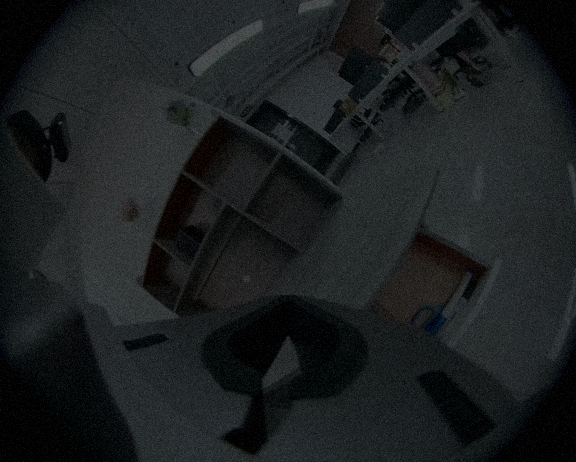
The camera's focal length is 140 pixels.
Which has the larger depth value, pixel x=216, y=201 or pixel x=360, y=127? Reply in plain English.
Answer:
Pixel x=360, y=127 sits farther back.
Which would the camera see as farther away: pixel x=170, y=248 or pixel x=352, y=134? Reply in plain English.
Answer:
That would be pixel x=352, y=134.
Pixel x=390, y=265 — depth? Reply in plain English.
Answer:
Estimated at 17.1 centimeters.
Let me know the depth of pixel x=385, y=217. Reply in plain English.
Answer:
23.0 centimeters from the camera.
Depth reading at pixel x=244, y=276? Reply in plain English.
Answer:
I'd say 61.4 centimeters.
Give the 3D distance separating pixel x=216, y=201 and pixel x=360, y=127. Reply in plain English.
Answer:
Just about 392.5 centimeters.
